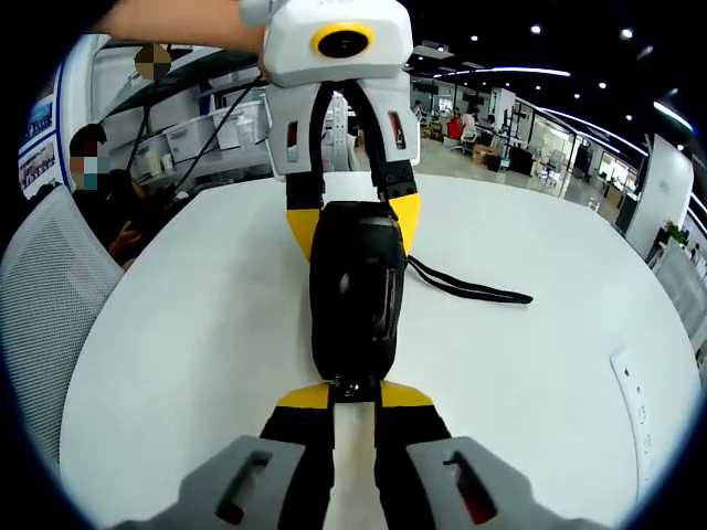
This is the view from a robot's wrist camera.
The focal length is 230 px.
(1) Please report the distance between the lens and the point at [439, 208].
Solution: Around 31.1 cm.
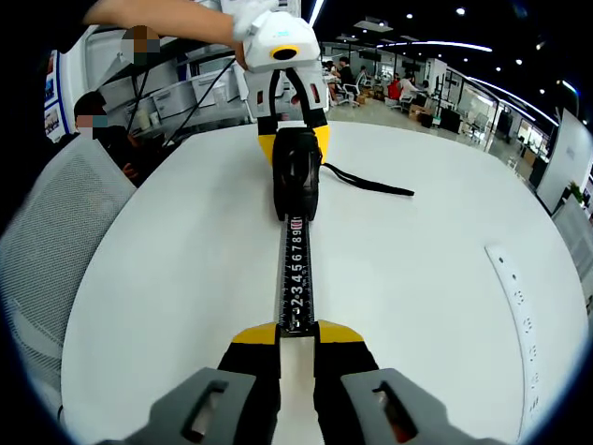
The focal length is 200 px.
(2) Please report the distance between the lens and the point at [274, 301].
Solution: Around 14.9 cm.
